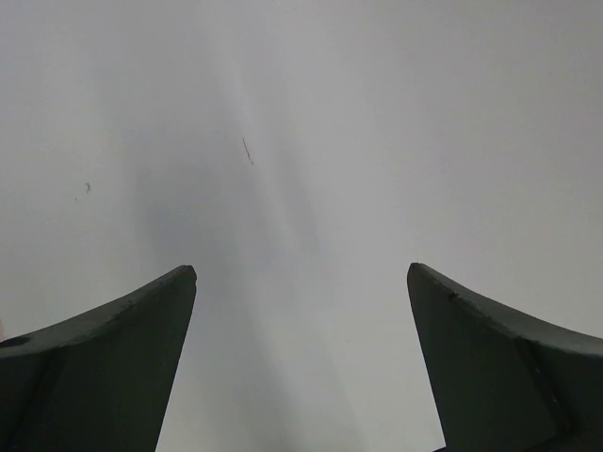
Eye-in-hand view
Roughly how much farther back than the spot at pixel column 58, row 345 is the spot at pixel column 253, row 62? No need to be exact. Approximately 245 mm.
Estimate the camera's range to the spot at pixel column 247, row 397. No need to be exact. Approximately 315 mm.
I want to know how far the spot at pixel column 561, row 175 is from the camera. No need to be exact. Approximately 333 mm.
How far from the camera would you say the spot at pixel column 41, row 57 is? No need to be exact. Approximately 303 mm.
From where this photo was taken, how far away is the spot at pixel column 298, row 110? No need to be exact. Approximately 316 mm.
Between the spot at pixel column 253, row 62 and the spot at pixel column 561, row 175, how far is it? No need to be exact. Approximately 299 mm.
